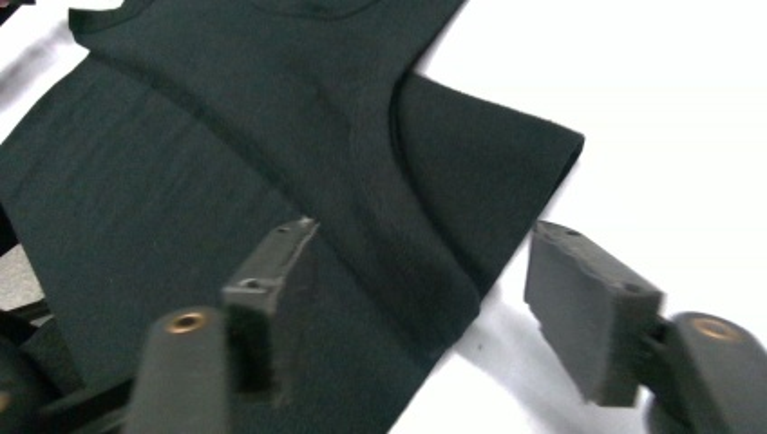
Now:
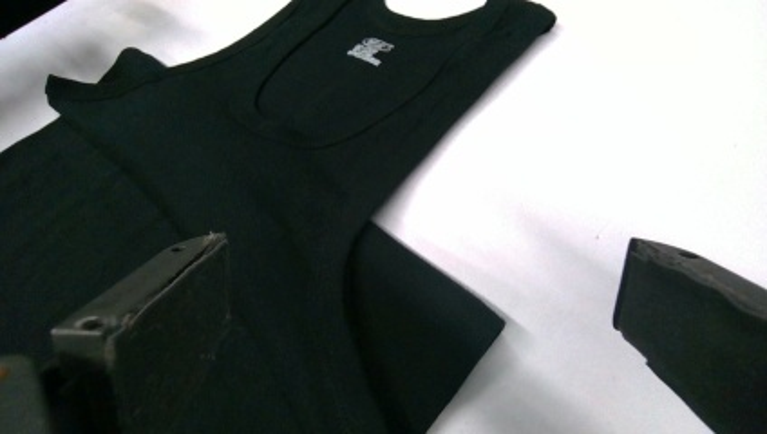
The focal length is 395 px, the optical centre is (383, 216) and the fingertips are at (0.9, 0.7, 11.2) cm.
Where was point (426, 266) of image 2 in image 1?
[480, 103]
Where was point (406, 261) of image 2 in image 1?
[456, 100]
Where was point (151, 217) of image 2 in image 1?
[185, 122]
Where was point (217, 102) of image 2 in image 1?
out of view
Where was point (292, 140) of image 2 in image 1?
[316, 11]
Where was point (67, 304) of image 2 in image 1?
[120, 214]
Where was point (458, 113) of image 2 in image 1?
out of view
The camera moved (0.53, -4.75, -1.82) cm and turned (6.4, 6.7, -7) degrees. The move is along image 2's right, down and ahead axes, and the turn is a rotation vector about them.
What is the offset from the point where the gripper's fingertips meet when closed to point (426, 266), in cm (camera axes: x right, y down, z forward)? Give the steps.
Match in image 1: (480, 103)
Lens distortion: small
Without the rotation = (480, 103) rotated by (-6.4, -6.7, 7) degrees = (440, 161)
Shift in y = 161 − 266 = -105 px
Pixels from centre = 161 − 216 = -55 px
Depth = (focal length × move down − pixels from centre × move ahead) / shift = (395 × (-4.75) − (-55) × (-1.82)) / (-105) = (-1876.25 − 100.1) / (-105) = -1976.35 / (-105) = 18.8 cm
Right of the camera = (x − centre x) × depth / focal length = (426 − 383) × 18.8 / 395 = 2.0 cm
Down from the camera = (y − centre y) × depth / focal length = (266 − 216) × 18.8 / 395 = 2.4 cm
Offset = (right, down, depth) − fingertips = (2.0, 2.4, 18.8) − (0.9, 0.7, 11.2) = (1.1, 1.7, 7.6) cm
Between the fingers? no
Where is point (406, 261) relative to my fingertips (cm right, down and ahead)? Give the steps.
Match in image 1: (456, 100)
Lens distortion: small
Without the rotation = (456, 100) rotated by (-6.4, -6.7, 7) degrees = (418, 154)
Shift in y = 154 − 261 = -107 px
Pixels from centre = 154 − 216 = -62 px
Depth = (focal length × move down − pixels from centre × move ahead) / shift = (395 × (-4.75) − (-62) × (-1.82)) / (-107) = (-1876.25 − 112.84) / (-107) = -1989.09 / (-107) = 18.6 cm
Right of the camera = (x − centre x) × depth / focal length = (406 − 383) × 18.6 / 395 = 1.1 cm
Down from the camera = (y − centre y) × depth / focal length = (261 − 216) × 18.6 / 395 = 2.1 cm
Offset = (right, down, depth) − fingertips = (1.1, 2.1, 18.6) − (0.9, 0.7, 11.2) = (0.2, 1.4, 7.4) cm
Between the fingers? no
